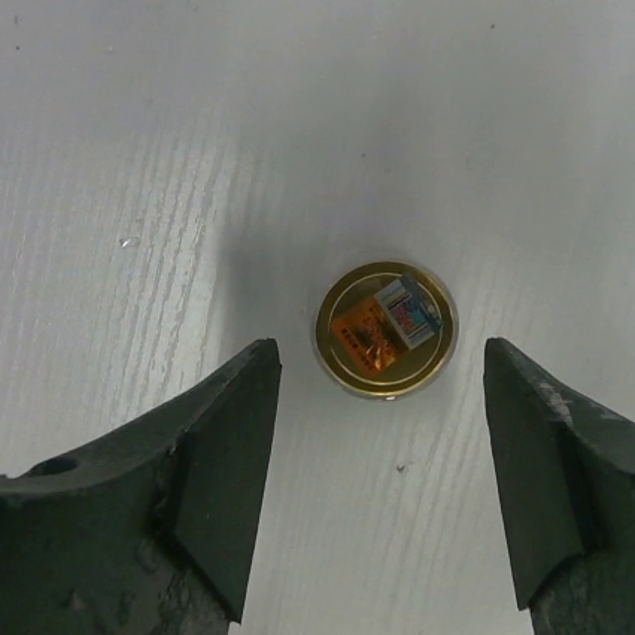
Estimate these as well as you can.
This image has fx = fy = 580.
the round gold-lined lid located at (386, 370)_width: 1.5 in
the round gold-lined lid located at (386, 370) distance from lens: 6.2 in
